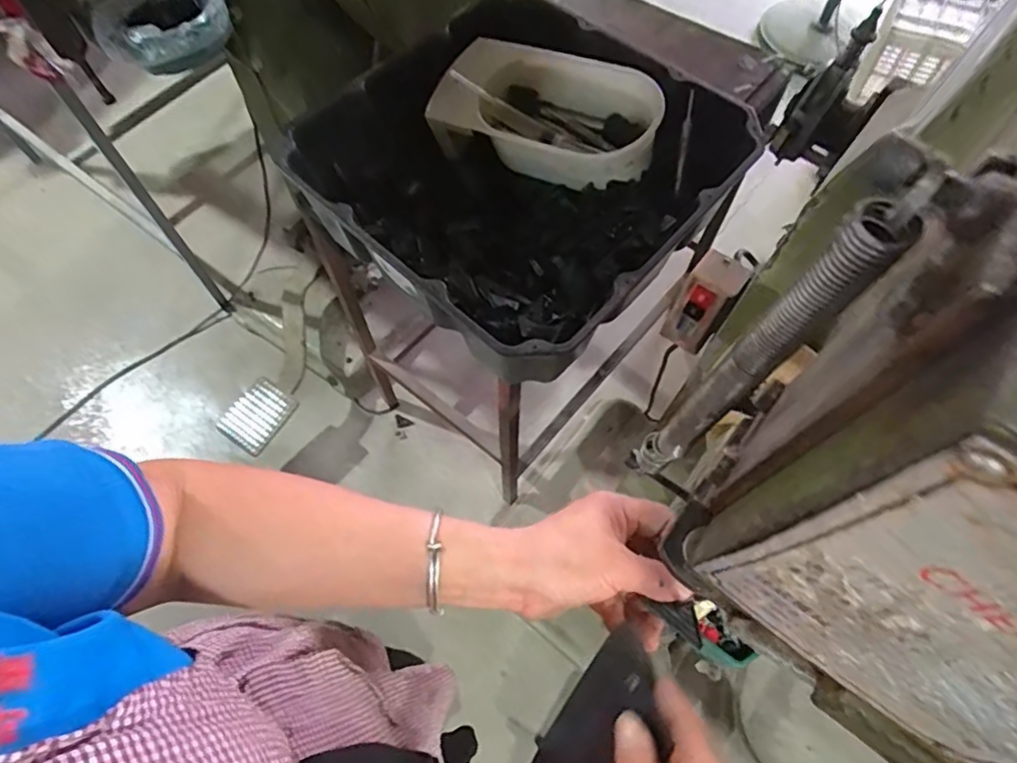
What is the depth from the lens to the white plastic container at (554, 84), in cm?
78.0
